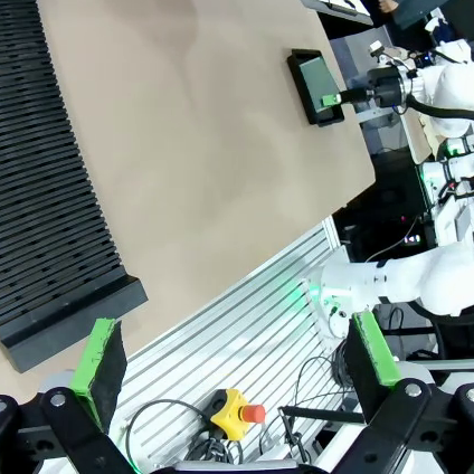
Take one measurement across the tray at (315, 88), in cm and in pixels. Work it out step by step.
Real span: about 19.3 cm
Edge pixels: (302, 49), (330, 125)
Span in pixels = sqrt((330 - 302)^2 + (125 - 49)^2) = 81 px
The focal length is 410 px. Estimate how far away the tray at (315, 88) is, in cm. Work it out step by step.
Depth = focal length * real span / span in pixels = 410 * 19.3 / 81 = 97.7 cm
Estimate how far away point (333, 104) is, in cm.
90.8
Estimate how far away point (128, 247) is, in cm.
51.7
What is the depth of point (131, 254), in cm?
51.9
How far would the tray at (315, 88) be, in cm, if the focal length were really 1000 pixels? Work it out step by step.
Depth = focal length * real span / span in pixels = 1000 * 19.3 / 81 = 238.3 cm
